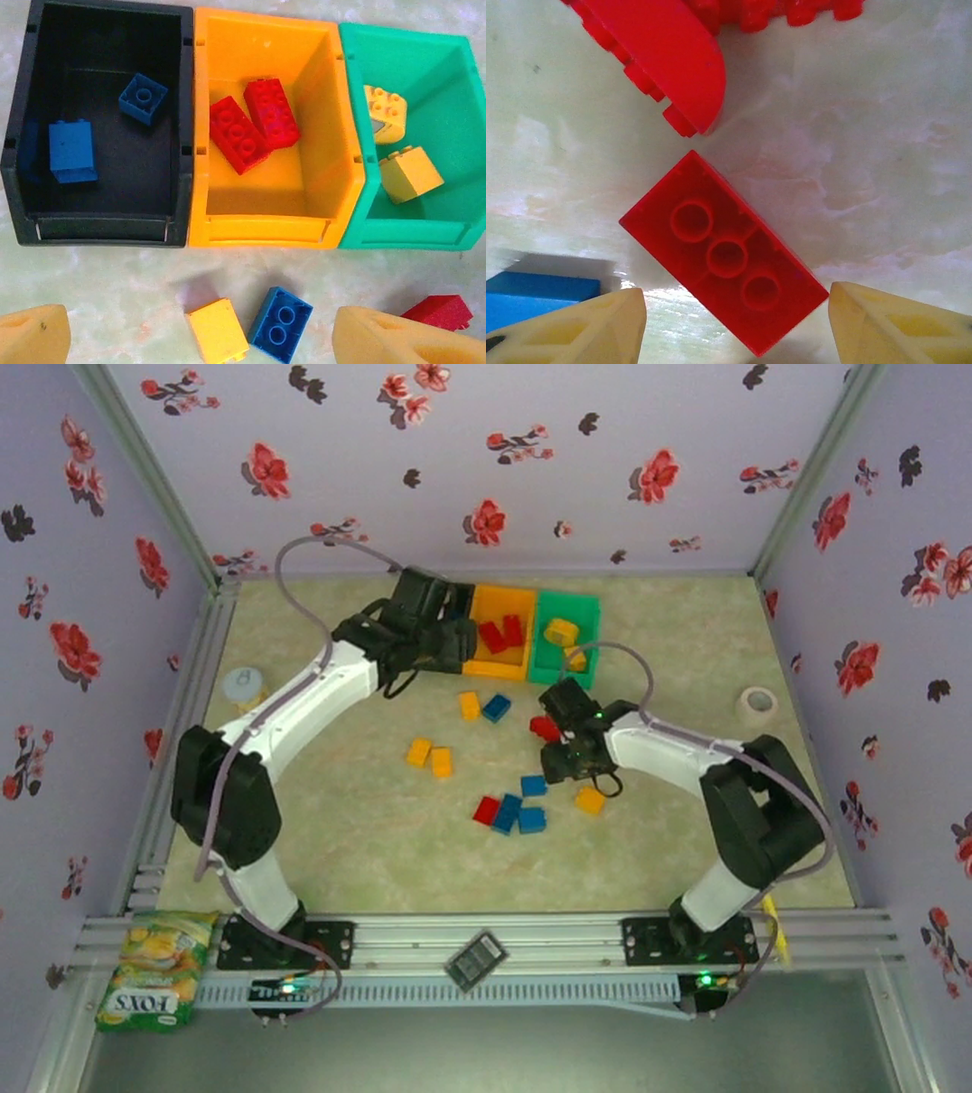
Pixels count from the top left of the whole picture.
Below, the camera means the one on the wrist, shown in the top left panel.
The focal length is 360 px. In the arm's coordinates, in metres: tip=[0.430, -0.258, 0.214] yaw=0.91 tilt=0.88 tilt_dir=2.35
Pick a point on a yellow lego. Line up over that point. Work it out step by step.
Yellow lego: at (217, 332)
Spot straight below the gripper: (161, 314)
Error right in the image ≈ 0.037 m
Error up in the image ≈ -0.012 m
Image right, in the arm's axes = (cos(yaw), sin(yaw)) = (cos(0.91), sin(0.91)) = (0.614, 0.790)
Image up, in the arm's axes = (-sin(yaw), cos(yaw)) = (-0.790, 0.614)
Move = error right × image right + error up × image up = 0.037 × (0.614, 0.790) + (-0.012) × (-0.790, 0.614) = (0.032, 0.022) m
Target = tip + move = (0.430, -0.258) + (0.032, 0.022) = (0.462, -0.236) m
Distance to move = √(0.032² + 0.022²) = 0.039 m
Lined up to begin with (within 0.02 m)? 0.039 ≥ 0.02, so no
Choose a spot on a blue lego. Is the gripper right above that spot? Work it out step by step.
Blue lego: at (280, 324)
Spot straight below the gripper: (161, 314)
Error right in the image ≈ 0.089 m
Error up in the image ≈ -0.005 m
Image right, in the arm's axes = (cos(yaw), sin(yaw)) = (cos(0.91), sin(0.91)) = (0.614, 0.790)
Image up, in the arm's axes = (-sin(yaw), cos(yaw)) = (-0.790, 0.614)
Move = error right × image right + error up × image up = 0.089 × (0.614, 0.790) + (-0.005) × (-0.790, 0.614) = (0.059, 0.067) m
Target = tip + move = (0.430, -0.258) + (0.059, 0.067) = (0.489, -0.191) m
Distance to move = √(0.059² + 0.067²) = 0.089 m
Lined up (within 0.02 m)? 0.089 ≥ 0.02, so no
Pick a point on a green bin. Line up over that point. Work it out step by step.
Green bin: at (450, 74)
Spot straight below the gripper: (161, 314)
Error right in the image ≈ 0.241 m
Error up in the image ≈ 0.205 m
Image right, in the arm's axes = (cos(yaw), sin(yaw)) = (cos(0.91), sin(0.91)) = (0.614, 0.790)
Image up, in the arm's axes = (-sin(yaw), cos(yaw)) = (-0.790, 0.614)
Move = error right × image right + error up × image up = 0.241 × (0.614, 0.790) + 0.205 × (-0.790, 0.614) = (-0.014, 0.316) m
Target = tip + move = (0.430, -0.258) + (-0.014, 0.316) = (0.416, 0.058) m
Distance to move = √((-0.014)² + 0.316²) = 0.316 m
Lined up to begin with (within 0.02 m)? 0.316 ≥ 0.02, so no
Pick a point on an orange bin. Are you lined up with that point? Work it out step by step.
Orange bin: at (325, 136)
Spot straight below the gripper: (161, 314)
Error right in the image ≈ 0.122 m
Error up in the image ≈ 0.138 m
Image right, in the arm's axes = (cos(yaw), sin(yaw)) = (cos(0.91), sin(0.91)) = (0.614, 0.790)
Image up, in the arm's axes = (-sin(yaw), cos(yaw)) = (-0.790, 0.614)
Move = error right × image right + error up × image up = 0.122 × (0.614, 0.790) + 0.138 × (-0.790, 0.614) = (-0.034, 0.181) m
Target = tip + move = (0.430, -0.258) + (-0.034, 0.181) = (0.396, -0.077) m
Distance to move = √((-0.034)² + 0.181²) = 0.184 m
Lined up (within 0.02 m)? 0.184 ≥ 0.02, so no
